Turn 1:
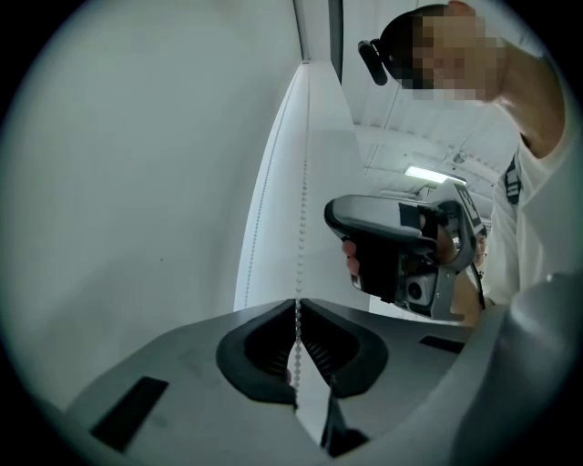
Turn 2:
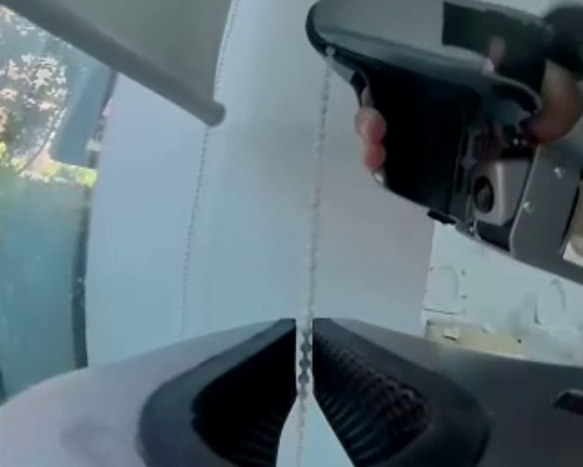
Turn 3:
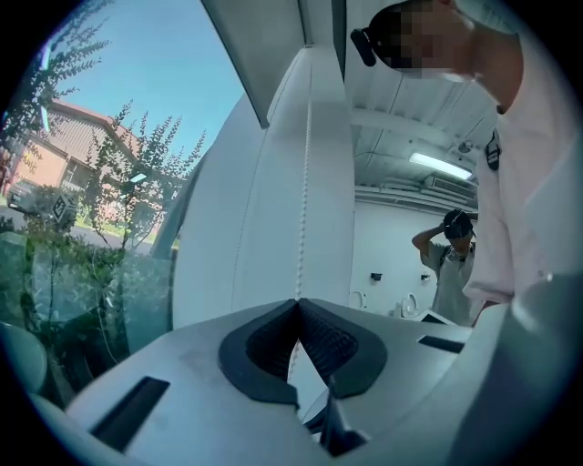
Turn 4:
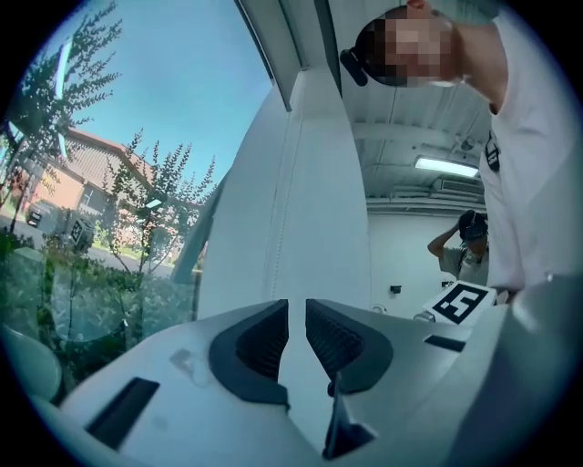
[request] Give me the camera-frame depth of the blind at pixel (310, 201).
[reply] Roughly 10.8in.
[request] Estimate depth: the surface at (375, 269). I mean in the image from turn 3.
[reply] Roughly 88.2in.
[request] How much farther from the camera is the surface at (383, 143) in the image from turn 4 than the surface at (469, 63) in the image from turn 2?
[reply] 51.8in.
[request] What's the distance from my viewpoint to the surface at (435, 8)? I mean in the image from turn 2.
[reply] Roughly 3.2in.
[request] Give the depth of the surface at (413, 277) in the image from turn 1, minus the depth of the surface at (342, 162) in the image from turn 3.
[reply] -5.2in.
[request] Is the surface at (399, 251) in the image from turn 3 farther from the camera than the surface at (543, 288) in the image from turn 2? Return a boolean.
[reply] True
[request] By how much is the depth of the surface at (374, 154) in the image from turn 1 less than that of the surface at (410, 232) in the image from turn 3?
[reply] 27.6in.
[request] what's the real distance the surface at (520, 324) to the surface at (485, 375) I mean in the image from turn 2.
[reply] Roughly 108.5in.
